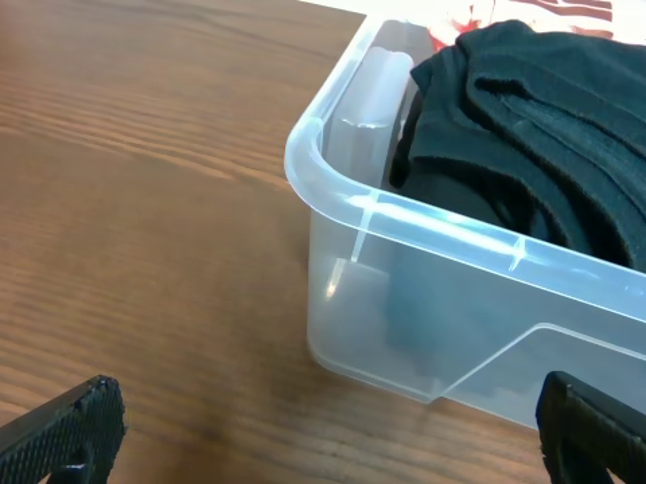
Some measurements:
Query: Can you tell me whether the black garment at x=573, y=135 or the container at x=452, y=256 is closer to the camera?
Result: The container is the nearer one.
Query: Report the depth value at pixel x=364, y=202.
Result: Somewhere near 4.8 inches.
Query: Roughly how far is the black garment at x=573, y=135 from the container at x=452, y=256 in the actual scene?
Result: Around 3.4 inches, point to point.
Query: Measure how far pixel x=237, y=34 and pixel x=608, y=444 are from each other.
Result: roughly 19.7 inches
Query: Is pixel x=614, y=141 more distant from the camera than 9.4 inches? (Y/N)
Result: N
